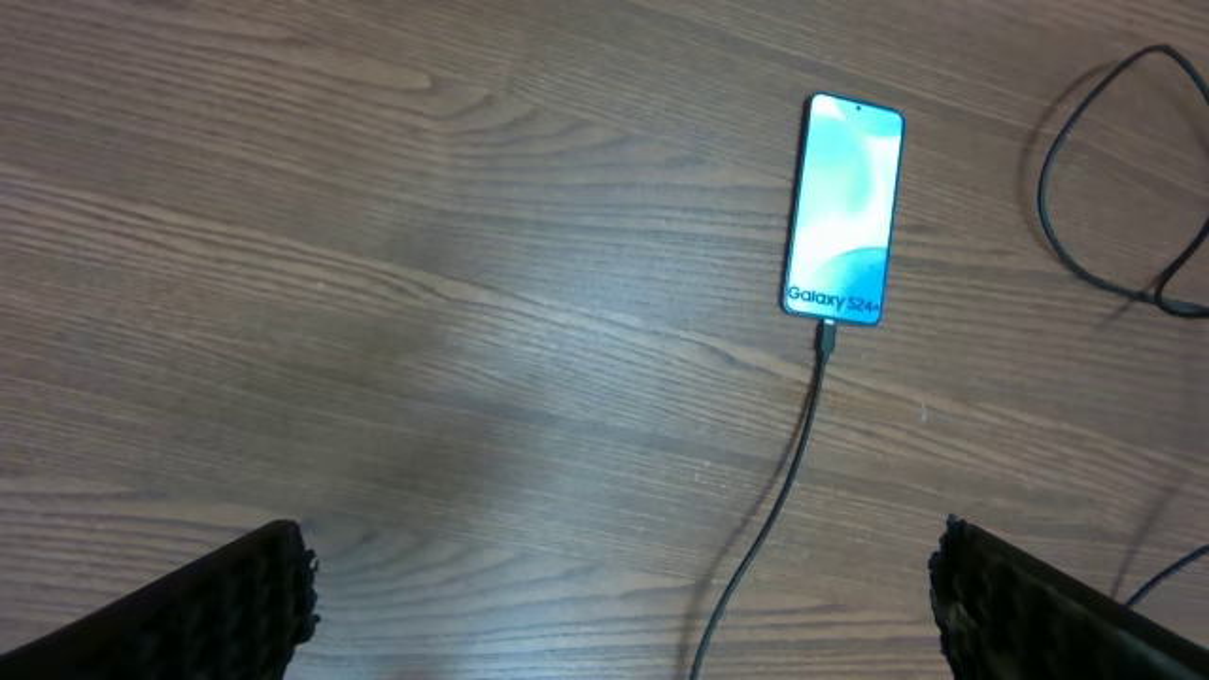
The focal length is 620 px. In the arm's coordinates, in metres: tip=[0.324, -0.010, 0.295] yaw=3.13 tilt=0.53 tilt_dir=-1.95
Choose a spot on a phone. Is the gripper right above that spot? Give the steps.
Phone: at (837, 263)
Spot straight below the gripper: (505, 410)
Gap right in the image ≈ 0.227 m
Gap up in the image ≈ 0.103 m
Image right, in the arm's axes = (cos(yaw), sin(yaw)) = (cos(3.13), sin(3.13)) = (-1.000, 0.012)
Image up, in the arm's axes = (-sin(yaw), cos(yaw)) = (-0.012, -1.000)
Move = gap right · image right + gap up · image up = 0.227 · (-1.000, 0.012) + 0.103 · (-0.012, -1.000) = (-0.228, -0.100) m
Goal = tip + move = (0.324, -0.010) + (-0.228, -0.100) = (0.096, -0.110) m
Distance to move = √((-0.228)² + (-0.100)²) = 0.249 m
Lined up (within 0.02 m)? 0.249 ≥ 0.02, so no
